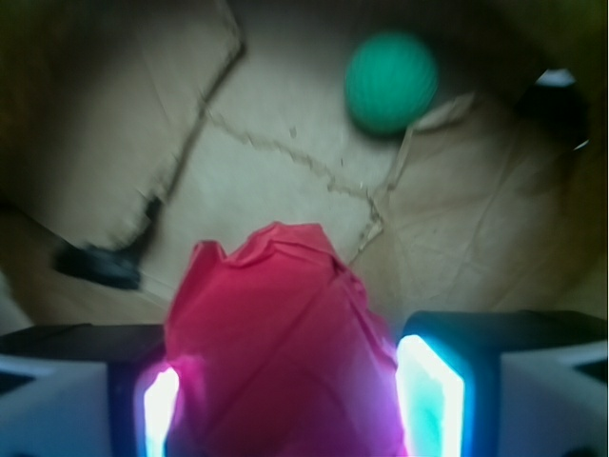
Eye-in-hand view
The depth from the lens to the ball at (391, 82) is twelve centimetres.
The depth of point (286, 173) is sixteen centimetres.
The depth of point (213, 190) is seventeen centimetres.
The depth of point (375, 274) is sixteen centimetres.
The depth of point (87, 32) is sixteen centimetres.
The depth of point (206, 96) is sixteen centimetres.
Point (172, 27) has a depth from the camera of sixteen centimetres.
